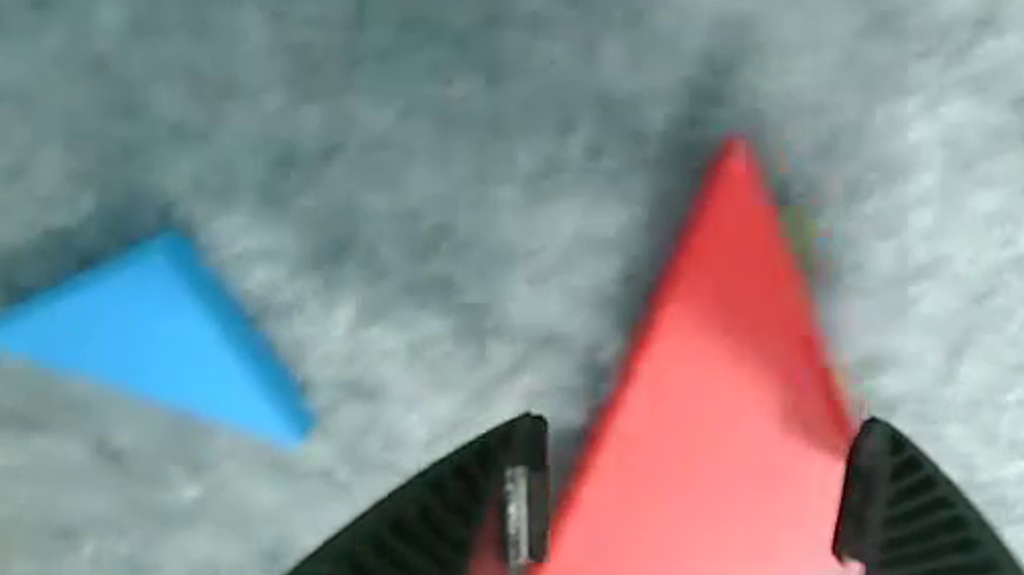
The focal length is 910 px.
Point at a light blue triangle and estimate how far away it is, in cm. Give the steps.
Position in the image: (147, 326)
Endpoints: (136, 394), (186, 239)
Size in pixels = sqrt((186 - 136)**2 + (394 - 239)**2) = 163 px
Physical size ~ 2.3 cm
Depth = focal length * physical size / size in pixels = 910 * 2.3 / 163 = 12.8 cm
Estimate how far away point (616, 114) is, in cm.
11.8
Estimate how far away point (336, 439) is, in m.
0.141
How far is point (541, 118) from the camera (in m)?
0.119
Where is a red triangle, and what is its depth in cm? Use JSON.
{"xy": [701, 498], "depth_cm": 13.6}
